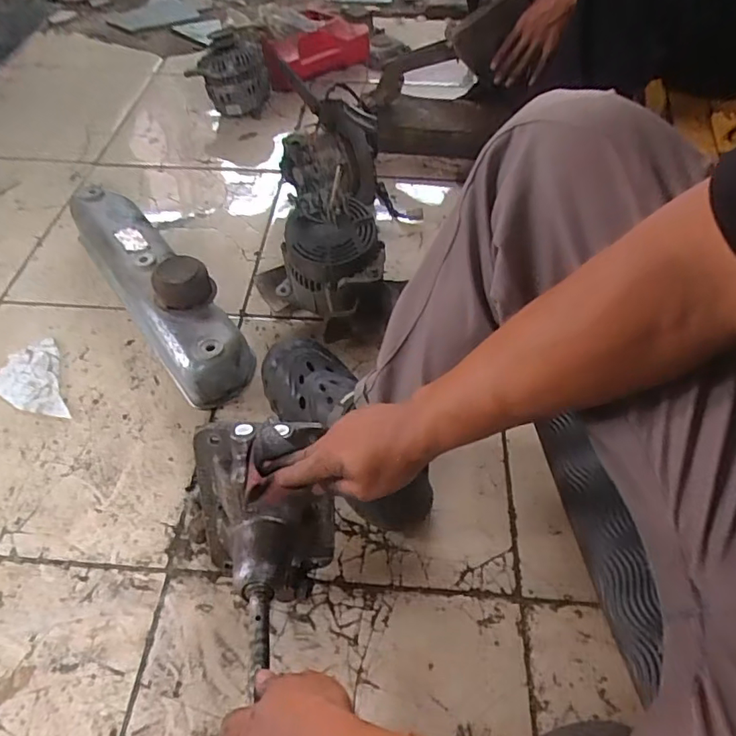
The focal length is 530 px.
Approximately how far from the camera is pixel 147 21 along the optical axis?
1.546 meters

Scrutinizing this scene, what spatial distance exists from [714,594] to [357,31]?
1351 mm

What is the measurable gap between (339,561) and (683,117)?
0.911m

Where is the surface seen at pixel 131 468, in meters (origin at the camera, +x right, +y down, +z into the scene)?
(-0.306, 0.130, 0.687)

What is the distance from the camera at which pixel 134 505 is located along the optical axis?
659mm

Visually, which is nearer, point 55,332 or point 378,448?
point 378,448

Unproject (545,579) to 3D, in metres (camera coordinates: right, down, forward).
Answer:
(0.206, 0.244, 0.614)

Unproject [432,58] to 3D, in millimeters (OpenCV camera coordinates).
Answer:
(123, -594, 1020)

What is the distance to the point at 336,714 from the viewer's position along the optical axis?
305mm

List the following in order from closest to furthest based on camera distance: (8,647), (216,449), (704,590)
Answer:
(704,590)
(216,449)
(8,647)

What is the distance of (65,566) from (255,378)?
32.4 centimetres

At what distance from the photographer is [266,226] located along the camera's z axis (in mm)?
978

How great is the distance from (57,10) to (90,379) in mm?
1444

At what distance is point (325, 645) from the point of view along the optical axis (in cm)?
57.1

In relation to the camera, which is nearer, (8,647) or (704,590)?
(704,590)

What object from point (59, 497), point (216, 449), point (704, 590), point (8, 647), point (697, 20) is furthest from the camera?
point (697, 20)

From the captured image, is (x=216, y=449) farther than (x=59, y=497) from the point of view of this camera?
No

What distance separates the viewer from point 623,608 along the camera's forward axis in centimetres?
45.9

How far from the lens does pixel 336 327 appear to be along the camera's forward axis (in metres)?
0.789

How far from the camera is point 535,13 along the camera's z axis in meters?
0.860

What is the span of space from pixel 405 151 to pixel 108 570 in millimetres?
944

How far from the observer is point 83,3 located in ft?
5.288

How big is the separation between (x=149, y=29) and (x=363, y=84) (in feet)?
2.289
